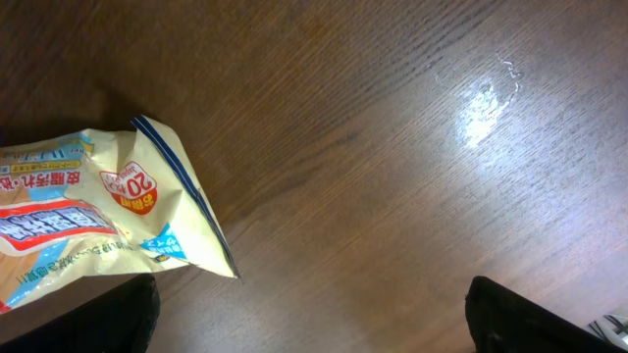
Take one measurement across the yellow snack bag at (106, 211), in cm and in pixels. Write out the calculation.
Physical span: about 9.9 cm
Edges: (93, 129), (116, 273)
Span in the image = sqrt((116 - 93)^2 + (273 - 129)^2) = 146 px
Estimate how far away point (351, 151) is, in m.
0.24
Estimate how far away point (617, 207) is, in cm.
29.2
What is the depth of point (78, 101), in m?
0.21
